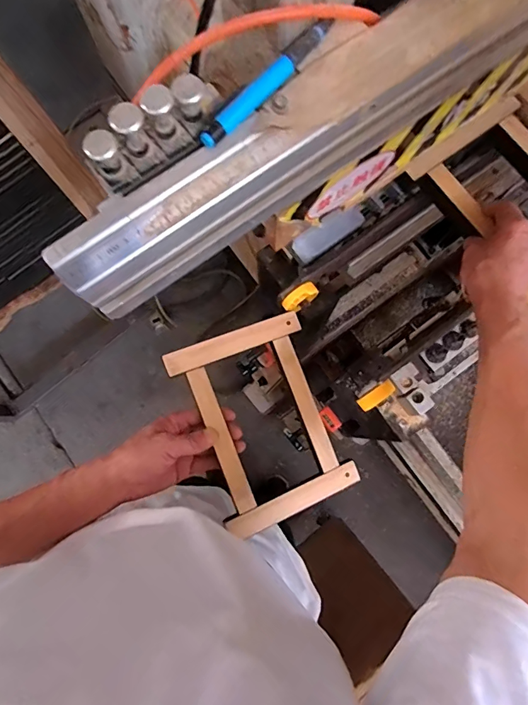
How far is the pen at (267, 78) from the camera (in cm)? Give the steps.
Edge pixels: (201, 144), (332, 23)
True size across the view ≈ 11.8 cm
Apparent size = √((332 - 201)² + (144 - 23)²) = 178 px
Focal length ≈ 410 px
Depth = focal length × true size / apparent size = 410 × 11.8 / 178 = 27.2 cm
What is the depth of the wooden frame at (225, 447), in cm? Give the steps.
Edge pixels: (227, 333), (296, 515)
True size across the view ≈ 24.5 cm
Apparent size = √((296 - 227)² + (515 - 333)²) = 195 px
Depth = focal length × true size / apparent size = 410 × 24.5 / 195 = 51.5 cm
